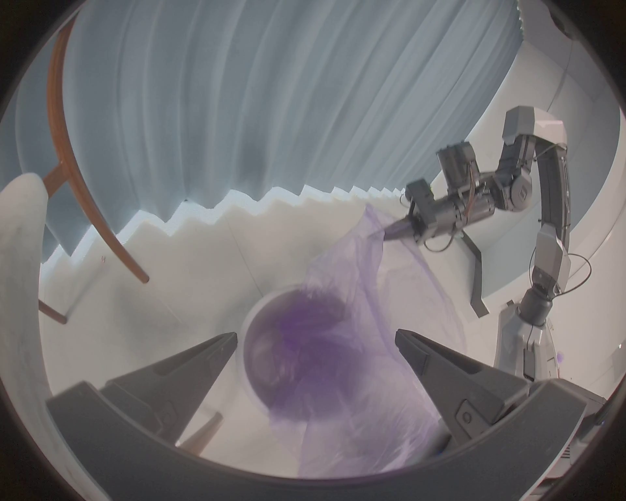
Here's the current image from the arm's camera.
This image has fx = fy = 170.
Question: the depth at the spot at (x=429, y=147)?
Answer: The camera is 1079 millimeters from the spot at (x=429, y=147).

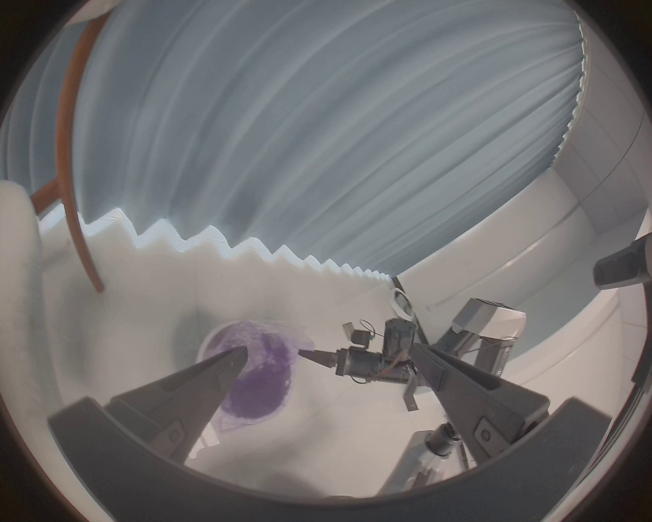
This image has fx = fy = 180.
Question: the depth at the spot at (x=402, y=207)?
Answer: The camera is 925 millimeters from the spot at (x=402, y=207).

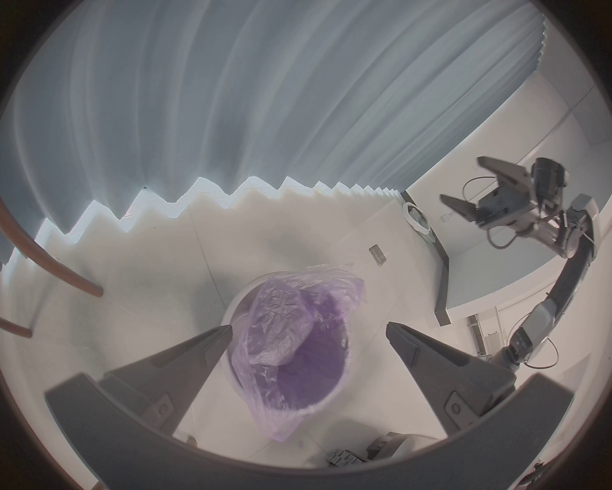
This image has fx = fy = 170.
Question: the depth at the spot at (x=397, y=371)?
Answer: The camera is 578 millimeters from the spot at (x=397, y=371).

